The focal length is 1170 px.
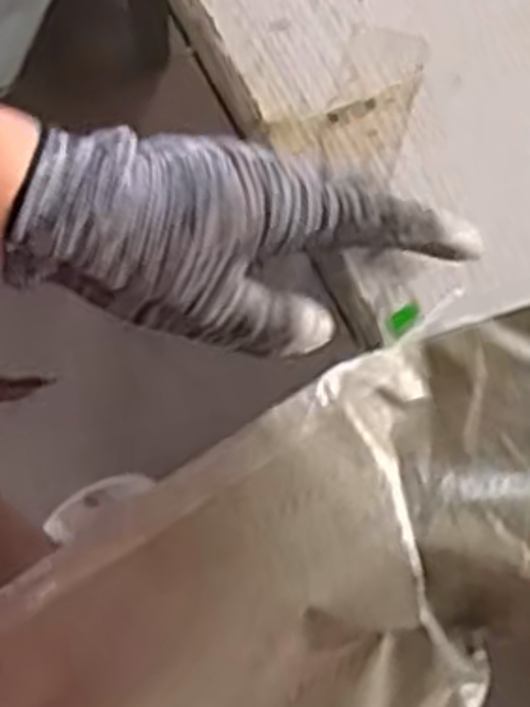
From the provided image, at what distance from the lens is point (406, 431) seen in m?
0.473

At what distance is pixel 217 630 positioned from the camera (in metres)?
0.435

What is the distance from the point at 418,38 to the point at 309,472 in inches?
11.25

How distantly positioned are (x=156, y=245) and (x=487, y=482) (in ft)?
0.526

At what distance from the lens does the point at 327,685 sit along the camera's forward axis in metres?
0.457

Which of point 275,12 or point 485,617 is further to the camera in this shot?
point 275,12

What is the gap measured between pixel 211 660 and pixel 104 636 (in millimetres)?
39

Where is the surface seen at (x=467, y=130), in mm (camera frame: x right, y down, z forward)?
(107, -118, 618)

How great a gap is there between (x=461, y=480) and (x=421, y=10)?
10.91 inches

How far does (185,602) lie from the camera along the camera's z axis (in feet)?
1.430

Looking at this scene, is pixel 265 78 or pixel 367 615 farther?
pixel 265 78

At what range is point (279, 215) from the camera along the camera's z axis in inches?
16.34

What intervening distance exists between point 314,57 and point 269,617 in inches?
12.19

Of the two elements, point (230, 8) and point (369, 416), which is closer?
point (369, 416)

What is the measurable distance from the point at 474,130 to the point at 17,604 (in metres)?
0.339

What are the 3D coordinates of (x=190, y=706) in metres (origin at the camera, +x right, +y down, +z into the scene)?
(-0.027, 0.121, 0.438)

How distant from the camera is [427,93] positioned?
0.617 m

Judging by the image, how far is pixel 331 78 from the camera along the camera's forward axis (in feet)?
2.011

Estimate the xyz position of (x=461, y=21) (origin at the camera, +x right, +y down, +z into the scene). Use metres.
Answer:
(0.106, -0.178, 0.619)

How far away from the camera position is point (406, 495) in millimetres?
464

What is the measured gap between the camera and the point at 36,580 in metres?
0.441
